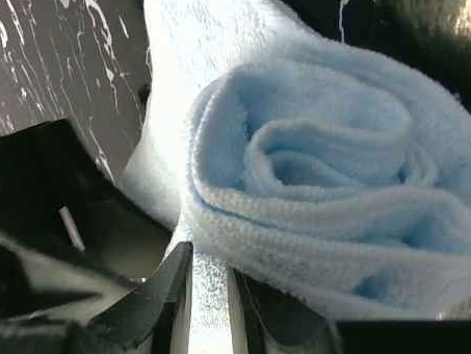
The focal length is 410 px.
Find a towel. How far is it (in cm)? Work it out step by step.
Location: (312, 162)
Opposite edges: (223, 260), (359, 49)
Size in the image = √((359 - 223)² + (260 - 49)²) = 251 px
Real size ≈ 6.6 cm
Distance = focal length · real size / size in the image = 410 · 6.6 / 251 = 10.8 cm
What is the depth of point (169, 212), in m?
0.210
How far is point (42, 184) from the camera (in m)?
0.207
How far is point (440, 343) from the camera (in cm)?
3.3
